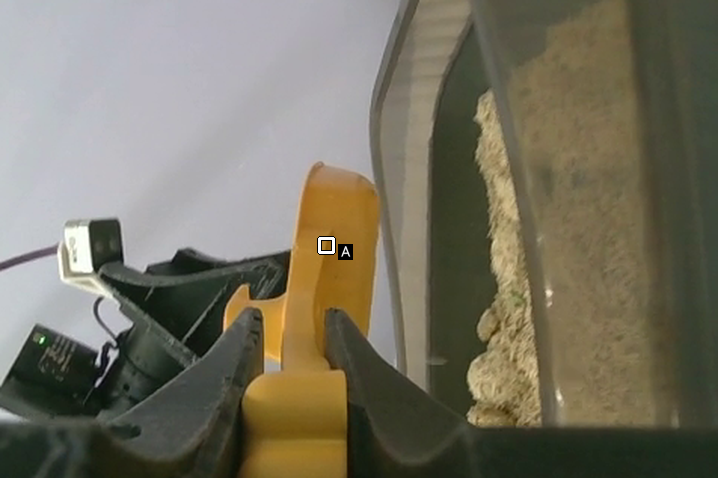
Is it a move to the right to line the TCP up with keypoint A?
Yep.
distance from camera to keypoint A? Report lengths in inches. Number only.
8.0
